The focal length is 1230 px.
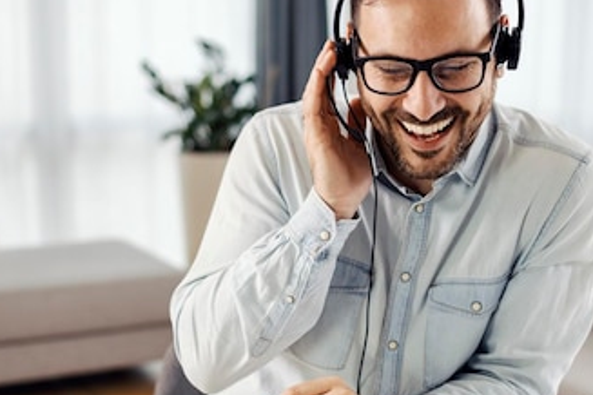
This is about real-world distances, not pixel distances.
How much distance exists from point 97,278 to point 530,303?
102 inches

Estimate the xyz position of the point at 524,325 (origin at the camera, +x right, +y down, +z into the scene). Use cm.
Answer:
(31, 17, 164)

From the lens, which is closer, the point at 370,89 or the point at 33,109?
the point at 370,89

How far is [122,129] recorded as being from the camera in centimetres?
570

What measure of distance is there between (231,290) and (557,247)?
46cm

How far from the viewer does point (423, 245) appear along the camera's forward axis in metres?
1.68

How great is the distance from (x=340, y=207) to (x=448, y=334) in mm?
251

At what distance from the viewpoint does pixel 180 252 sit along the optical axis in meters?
5.93

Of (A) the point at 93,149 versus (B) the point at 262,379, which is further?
(A) the point at 93,149

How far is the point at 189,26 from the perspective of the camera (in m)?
5.72

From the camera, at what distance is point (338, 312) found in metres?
1.67

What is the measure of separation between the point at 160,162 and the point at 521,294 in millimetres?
4251

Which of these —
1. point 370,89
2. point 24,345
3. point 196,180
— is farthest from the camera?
point 196,180

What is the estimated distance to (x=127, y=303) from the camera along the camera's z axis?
4.02 meters

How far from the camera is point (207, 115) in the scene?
5326 millimetres

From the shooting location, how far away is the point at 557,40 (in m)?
5.67

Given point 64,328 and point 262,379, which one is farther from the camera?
point 64,328

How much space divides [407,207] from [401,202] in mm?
11

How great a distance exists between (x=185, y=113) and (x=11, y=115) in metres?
0.79

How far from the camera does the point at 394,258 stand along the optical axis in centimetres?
169

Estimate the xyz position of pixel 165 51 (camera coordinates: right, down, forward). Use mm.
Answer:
(-600, -670, 5688)

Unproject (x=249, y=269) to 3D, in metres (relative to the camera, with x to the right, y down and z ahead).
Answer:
(-0.06, 0.09, 1.56)

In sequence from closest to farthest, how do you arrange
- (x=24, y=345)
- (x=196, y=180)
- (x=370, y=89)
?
(x=370, y=89), (x=24, y=345), (x=196, y=180)
